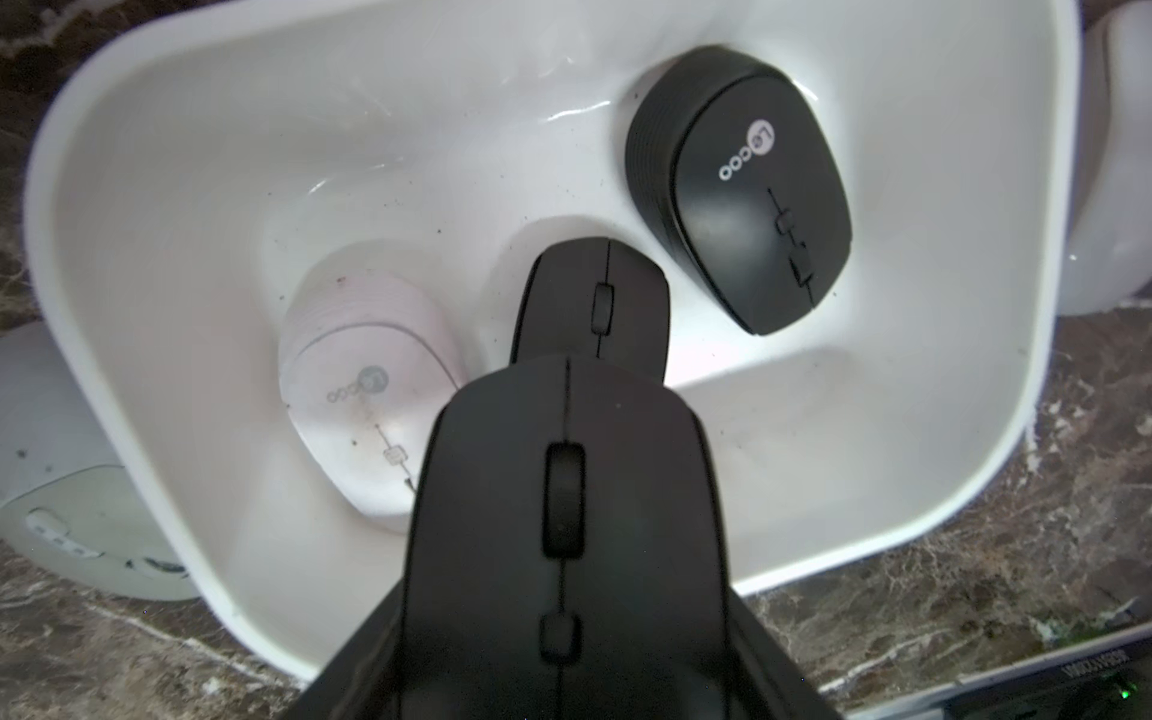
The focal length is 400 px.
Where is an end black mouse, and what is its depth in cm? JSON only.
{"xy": [729, 166], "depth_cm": 12.6}
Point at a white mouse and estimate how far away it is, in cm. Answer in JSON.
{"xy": [369, 356], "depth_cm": 12.8}
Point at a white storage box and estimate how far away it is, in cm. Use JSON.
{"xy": [266, 133], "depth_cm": 10.9}
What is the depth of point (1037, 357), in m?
0.12
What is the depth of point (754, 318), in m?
0.15
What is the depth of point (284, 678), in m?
0.19
